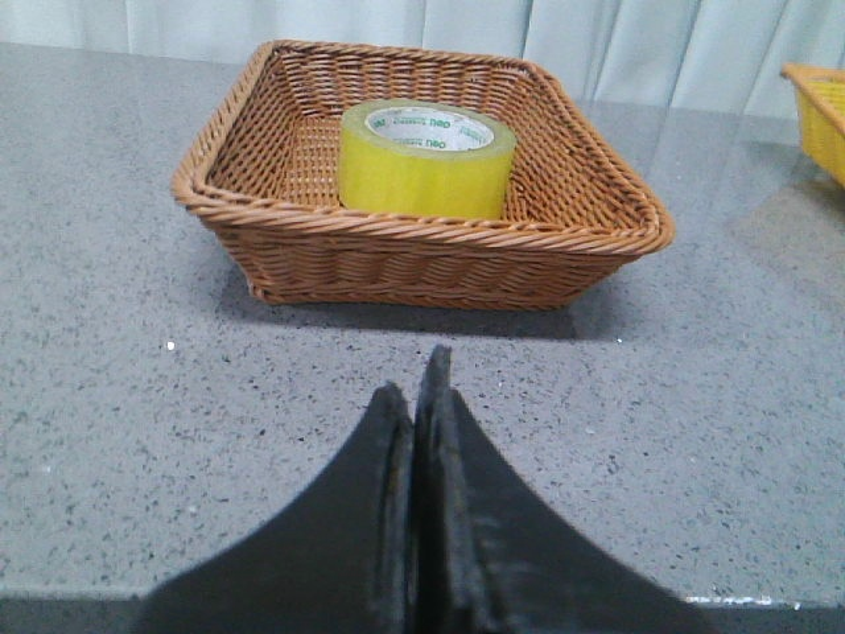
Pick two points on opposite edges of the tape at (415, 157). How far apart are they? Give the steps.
True span ≈ 10.5 cm
Opposite edges: (339, 152), (512, 163)
Span in the image = √((512 − 339)² + (163 − 152)²) = 173 px
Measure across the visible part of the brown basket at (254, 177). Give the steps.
True span ≈ 24.4 cm
Opposite edges: (177, 169), (642, 181)
Span in the image = √((642 − 177)² + (181 − 169)²) = 465 px
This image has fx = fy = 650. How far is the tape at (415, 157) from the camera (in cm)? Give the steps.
Distance = focal length × true span ÷ span in the image = 650 × 10.5 ÷ 173 = 39.5 cm
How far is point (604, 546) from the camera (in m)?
0.232
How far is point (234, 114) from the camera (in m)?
0.390
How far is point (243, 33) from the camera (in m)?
0.714
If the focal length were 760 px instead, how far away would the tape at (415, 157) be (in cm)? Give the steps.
Distance = focal length × true span ÷ span in the image = 760 × 10.5 ÷ 173 = 46.1 cm
